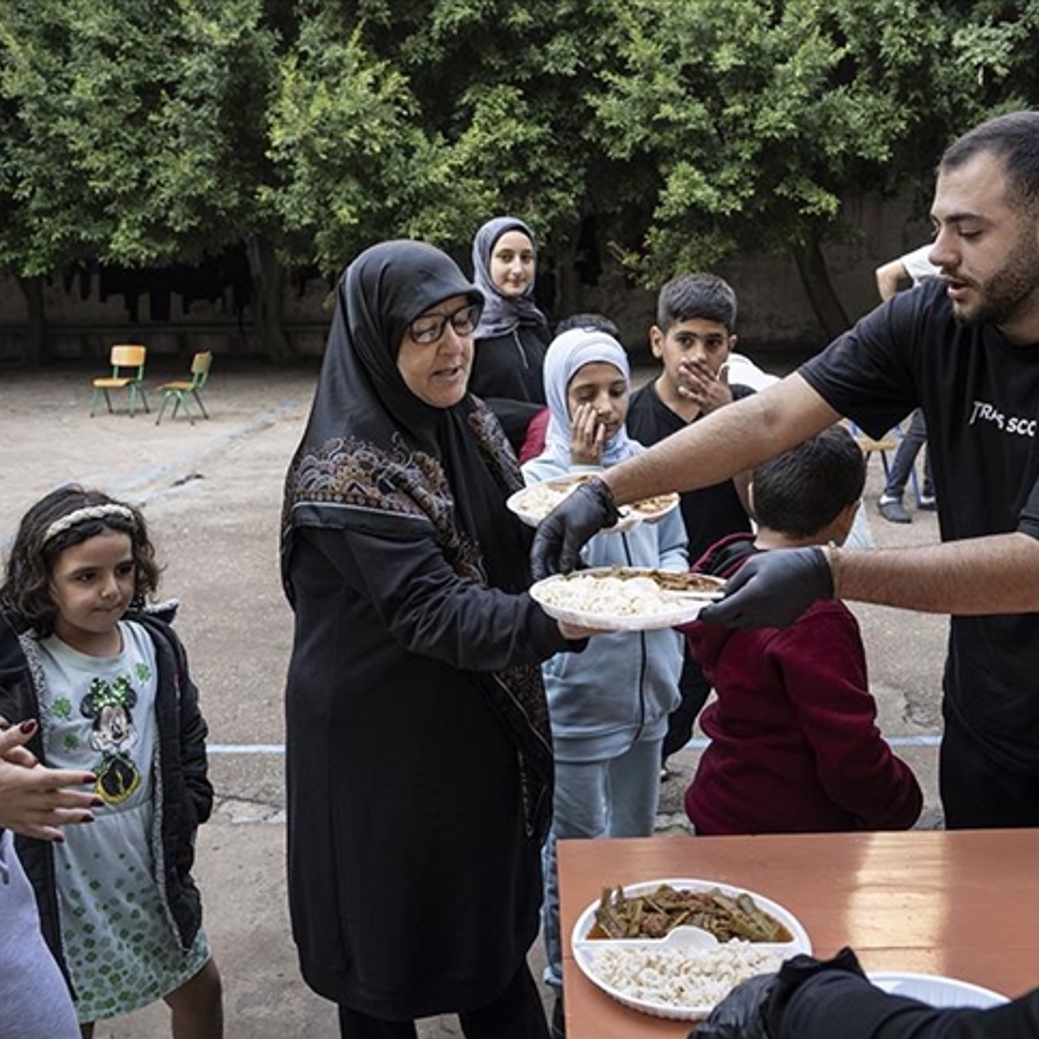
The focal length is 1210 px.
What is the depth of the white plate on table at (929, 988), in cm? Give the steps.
Edge pixels: (867, 977), (1007, 1001)
Actual size ≈ 20.0 cm
Size in the image = sqrt((1007 - 867)^2 + (1001 - 977)^2) = 142 px
Distance from the camera = focal length * actual size / size in the image = 1210 * 20.0 / 142 = 170.4 cm
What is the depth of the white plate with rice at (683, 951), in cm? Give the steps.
Edge pixels: (570, 949), (811, 949)
Actual size ≈ 35.9 cm
Size in the image = 811 - 570 = 241 px
Distance from the camera = focal length * actual size / size in the image = 1210 * 35.9 / 241 = 180.2 cm
